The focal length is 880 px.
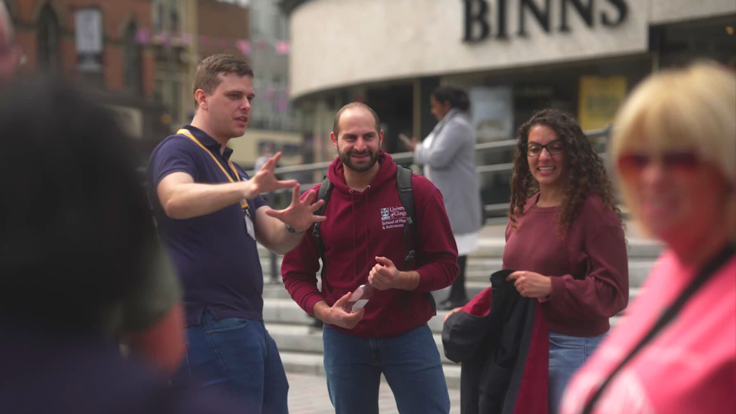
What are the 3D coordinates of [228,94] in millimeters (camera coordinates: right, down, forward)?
(-551, -447, 3467)

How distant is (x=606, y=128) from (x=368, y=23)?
8149mm

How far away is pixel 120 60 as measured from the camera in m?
36.8

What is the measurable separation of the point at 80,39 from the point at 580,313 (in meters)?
34.6

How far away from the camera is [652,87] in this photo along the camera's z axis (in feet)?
4.52

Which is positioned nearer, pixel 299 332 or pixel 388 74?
pixel 299 332

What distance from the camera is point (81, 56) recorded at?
35.1 metres

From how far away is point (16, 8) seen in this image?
32531 mm

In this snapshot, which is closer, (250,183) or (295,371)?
(250,183)

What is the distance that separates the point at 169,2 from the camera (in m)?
41.2

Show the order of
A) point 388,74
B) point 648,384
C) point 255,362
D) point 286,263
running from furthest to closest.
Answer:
point 388,74 → point 286,263 → point 255,362 → point 648,384

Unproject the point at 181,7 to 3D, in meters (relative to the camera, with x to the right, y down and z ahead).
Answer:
(-8.94, -9.58, 42.06)

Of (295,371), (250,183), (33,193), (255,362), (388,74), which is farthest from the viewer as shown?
(388,74)

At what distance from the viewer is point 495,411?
11.1 ft

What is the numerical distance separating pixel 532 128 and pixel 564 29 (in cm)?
1041

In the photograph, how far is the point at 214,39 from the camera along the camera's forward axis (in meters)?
45.6

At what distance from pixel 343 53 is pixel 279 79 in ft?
103

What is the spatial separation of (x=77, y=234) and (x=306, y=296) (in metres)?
2.86

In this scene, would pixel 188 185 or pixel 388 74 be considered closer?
pixel 188 185

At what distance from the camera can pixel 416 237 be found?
3.82 meters

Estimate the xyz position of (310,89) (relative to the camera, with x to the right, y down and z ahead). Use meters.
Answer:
(-1.21, -2.49, 18.48)

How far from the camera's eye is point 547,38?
1384cm

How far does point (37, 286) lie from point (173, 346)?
0.26 m
